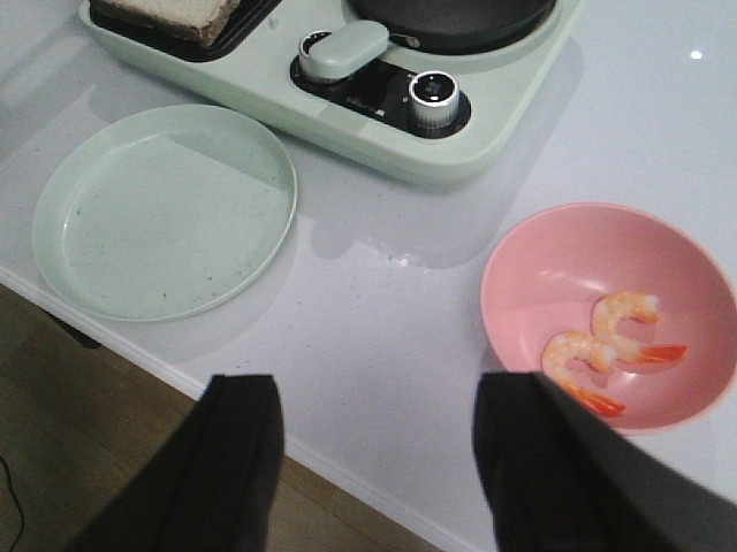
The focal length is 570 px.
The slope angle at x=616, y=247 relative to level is 64°.
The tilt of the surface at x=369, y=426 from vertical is 90°.
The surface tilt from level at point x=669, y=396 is 65°.
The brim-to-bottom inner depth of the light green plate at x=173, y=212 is 16mm.
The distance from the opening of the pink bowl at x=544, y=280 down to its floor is 50mm.
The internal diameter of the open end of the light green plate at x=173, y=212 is 176mm.
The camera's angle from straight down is 28°.
